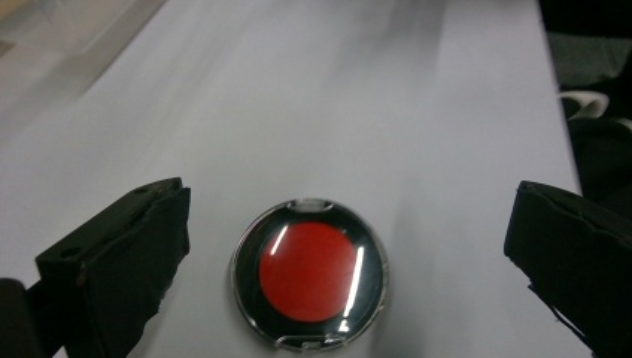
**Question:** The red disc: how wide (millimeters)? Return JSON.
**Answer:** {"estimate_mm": 35}

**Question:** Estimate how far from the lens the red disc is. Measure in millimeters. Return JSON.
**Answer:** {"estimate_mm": 128}

